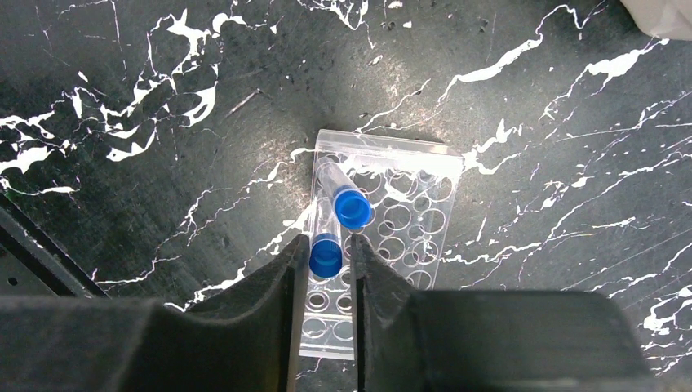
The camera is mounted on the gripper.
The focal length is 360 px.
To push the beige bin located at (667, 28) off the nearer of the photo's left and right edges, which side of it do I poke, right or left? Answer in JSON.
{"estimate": "left"}
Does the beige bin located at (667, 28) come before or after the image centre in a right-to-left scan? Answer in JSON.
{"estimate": "before"}
